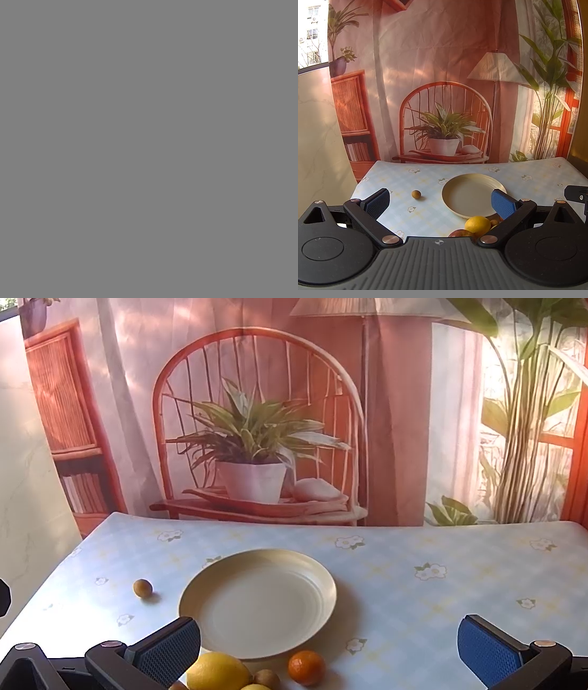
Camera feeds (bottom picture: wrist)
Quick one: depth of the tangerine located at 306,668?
38.1 centimeters.

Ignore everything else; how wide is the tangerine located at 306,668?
4.0 centimeters.

